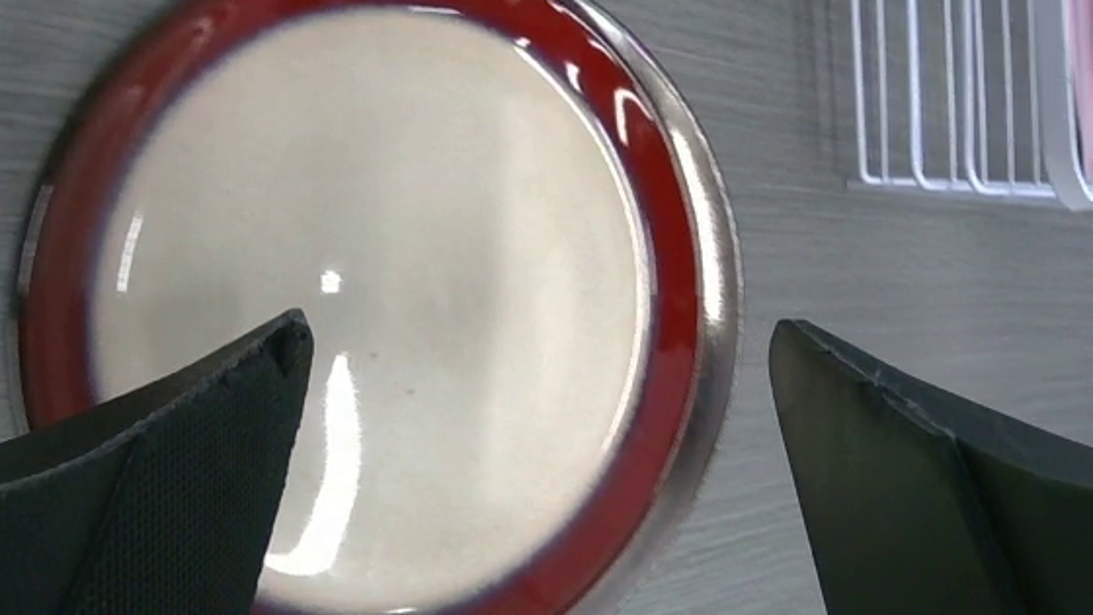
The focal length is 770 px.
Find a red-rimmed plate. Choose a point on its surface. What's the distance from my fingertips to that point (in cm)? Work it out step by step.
Where the fingertips would meet: at (546, 330), depth ≈ 14.9 cm
Red-rimmed plate: at (399, 139), depth ≈ 23.4 cm
Forward = object depth - fingertip depth = 23.4 - 14.9 = 8.5 cm
Right of the fingertips ≈ -4.7 cm
Down from the fingertips ≈ -4.8 cm
Total distance = √(forward² + right² + down²) = √(8.5² + (-4.7)² + (-4.8)²) = 10.8 cm
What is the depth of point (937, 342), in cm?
40.5
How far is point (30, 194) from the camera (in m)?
0.193
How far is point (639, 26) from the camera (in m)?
0.305
